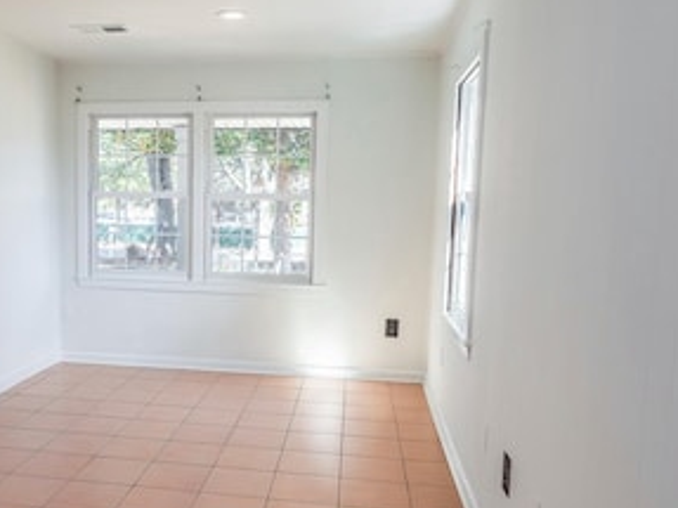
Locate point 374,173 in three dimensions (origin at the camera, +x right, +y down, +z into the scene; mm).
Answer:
(218, -585, 5217)

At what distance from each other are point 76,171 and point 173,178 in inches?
30.9

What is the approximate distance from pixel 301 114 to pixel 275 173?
48 centimetres

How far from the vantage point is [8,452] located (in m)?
3.36

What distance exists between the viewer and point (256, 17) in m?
4.02

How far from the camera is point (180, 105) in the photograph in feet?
17.0

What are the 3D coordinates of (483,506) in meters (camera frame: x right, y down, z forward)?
(0.54, 1.00, 2.80)

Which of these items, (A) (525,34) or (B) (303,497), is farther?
(B) (303,497)

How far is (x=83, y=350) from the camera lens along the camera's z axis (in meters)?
5.33

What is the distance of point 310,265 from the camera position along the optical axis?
5.32 m

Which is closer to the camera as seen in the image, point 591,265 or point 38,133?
point 591,265

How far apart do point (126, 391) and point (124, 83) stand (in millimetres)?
2370

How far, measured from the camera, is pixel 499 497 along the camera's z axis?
253 cm

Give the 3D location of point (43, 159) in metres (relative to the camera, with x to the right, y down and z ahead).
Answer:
(-2.27, -0.73, 4.97)

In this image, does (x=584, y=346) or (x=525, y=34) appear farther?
(x=525, y=34)

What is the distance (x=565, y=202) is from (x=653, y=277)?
0.59 meters

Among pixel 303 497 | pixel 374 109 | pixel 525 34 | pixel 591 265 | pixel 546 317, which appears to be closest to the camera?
pixel 591 265

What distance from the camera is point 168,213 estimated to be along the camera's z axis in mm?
5344

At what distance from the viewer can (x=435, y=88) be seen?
5179 millimetres

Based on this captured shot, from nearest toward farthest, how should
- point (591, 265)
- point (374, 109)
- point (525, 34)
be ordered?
point (591, 265), point (525, 34), point (374, 109)

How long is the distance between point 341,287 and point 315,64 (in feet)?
5.45

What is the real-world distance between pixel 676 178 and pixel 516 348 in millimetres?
1193

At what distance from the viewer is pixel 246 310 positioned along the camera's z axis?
17.3ft
